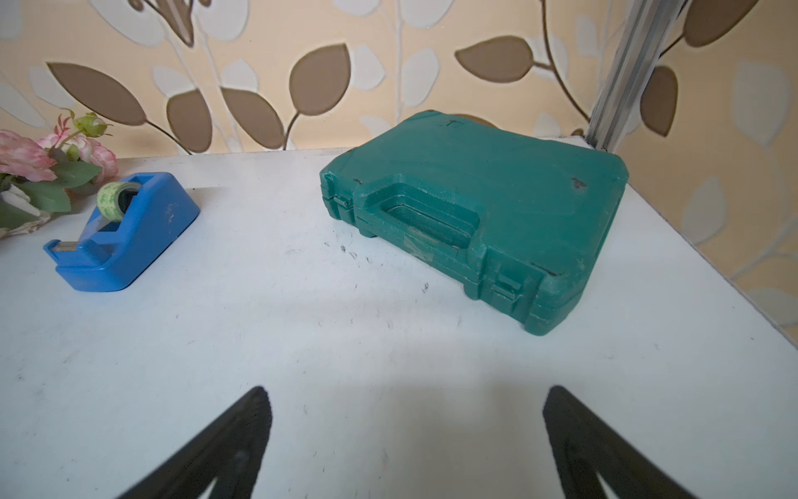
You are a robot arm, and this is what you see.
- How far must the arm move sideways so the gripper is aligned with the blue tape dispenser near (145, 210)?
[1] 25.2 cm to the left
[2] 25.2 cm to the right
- [1]
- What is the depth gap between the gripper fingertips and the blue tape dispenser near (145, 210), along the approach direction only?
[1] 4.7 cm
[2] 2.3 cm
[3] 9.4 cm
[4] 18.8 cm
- [4]
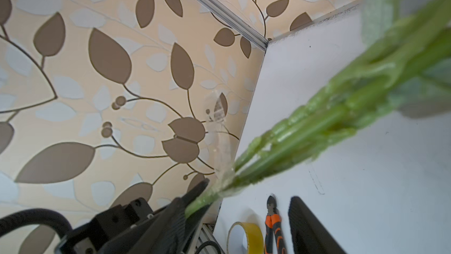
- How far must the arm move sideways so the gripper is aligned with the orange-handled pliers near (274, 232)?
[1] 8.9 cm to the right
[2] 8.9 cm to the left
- [1]
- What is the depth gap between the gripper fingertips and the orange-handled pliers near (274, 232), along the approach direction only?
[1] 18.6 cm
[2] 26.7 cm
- [1]
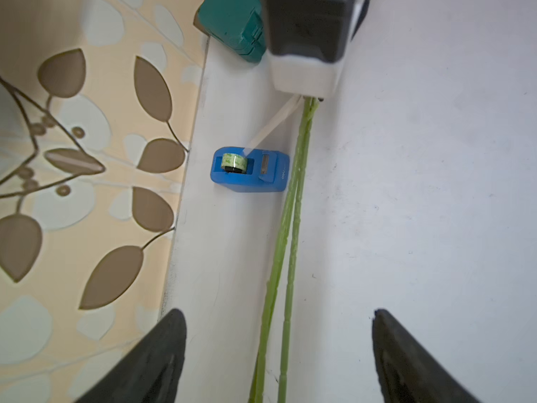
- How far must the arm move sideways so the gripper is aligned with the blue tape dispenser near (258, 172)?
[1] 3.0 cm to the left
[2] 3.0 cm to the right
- [1]
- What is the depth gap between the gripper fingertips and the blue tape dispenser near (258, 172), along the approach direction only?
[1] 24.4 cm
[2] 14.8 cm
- [1]
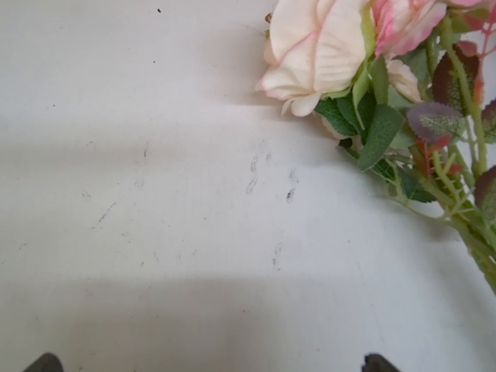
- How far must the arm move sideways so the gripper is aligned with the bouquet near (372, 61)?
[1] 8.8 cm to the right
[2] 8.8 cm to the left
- [1]
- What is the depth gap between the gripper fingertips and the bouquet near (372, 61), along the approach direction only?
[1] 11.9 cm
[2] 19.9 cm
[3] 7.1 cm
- [1]
